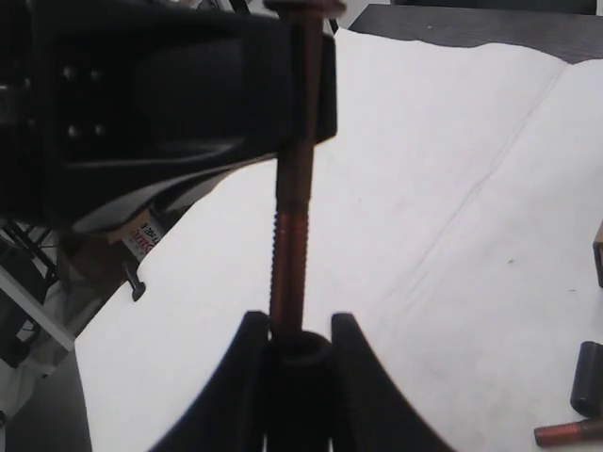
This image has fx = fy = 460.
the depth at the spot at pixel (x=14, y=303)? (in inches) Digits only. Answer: 30.9
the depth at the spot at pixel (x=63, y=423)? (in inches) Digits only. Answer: 18.7
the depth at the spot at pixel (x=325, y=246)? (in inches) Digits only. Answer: 17.6
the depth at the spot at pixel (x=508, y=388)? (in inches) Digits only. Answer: 11.4
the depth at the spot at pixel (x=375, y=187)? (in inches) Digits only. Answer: 18.2
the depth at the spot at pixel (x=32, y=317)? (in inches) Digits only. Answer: 30.7
